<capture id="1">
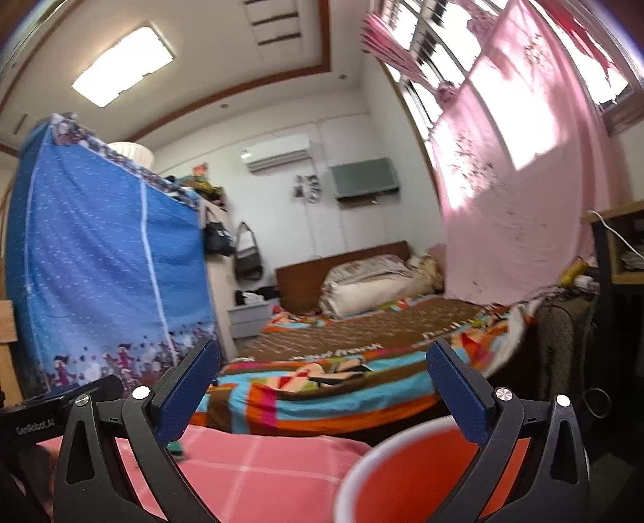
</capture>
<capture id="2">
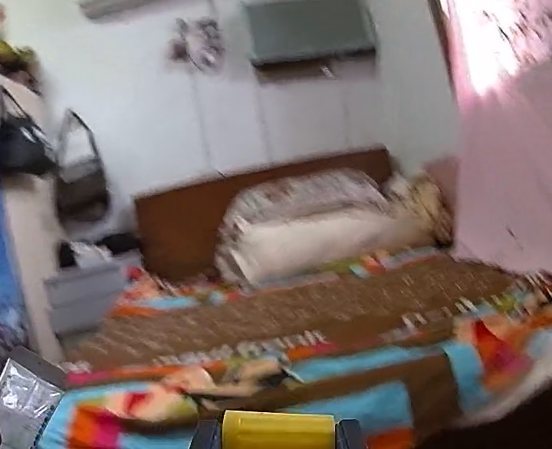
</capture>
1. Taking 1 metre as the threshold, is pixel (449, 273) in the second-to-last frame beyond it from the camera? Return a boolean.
True
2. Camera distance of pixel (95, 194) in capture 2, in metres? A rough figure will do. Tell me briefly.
2.5 metres.
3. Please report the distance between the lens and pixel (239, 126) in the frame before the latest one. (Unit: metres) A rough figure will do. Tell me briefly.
Roughly 2.8 metres.
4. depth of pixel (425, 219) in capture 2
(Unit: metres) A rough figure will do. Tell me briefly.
About 2.1 metres.
